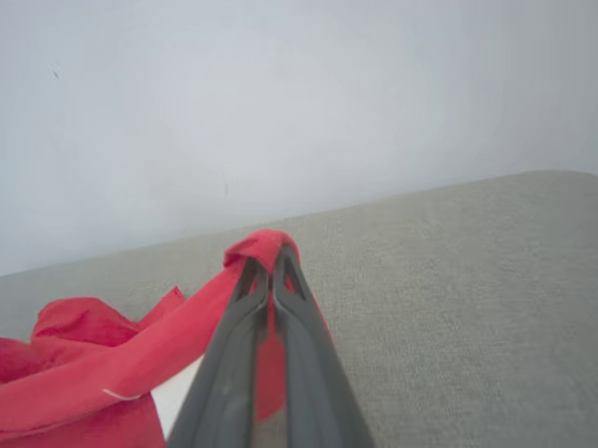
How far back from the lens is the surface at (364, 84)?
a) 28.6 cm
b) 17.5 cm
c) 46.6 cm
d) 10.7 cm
c
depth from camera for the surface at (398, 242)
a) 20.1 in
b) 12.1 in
b
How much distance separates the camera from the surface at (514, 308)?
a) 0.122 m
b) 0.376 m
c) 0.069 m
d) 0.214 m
d
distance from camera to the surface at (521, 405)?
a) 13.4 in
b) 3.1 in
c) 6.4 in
c
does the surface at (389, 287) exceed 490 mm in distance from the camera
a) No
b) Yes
a
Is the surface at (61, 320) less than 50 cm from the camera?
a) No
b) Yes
b
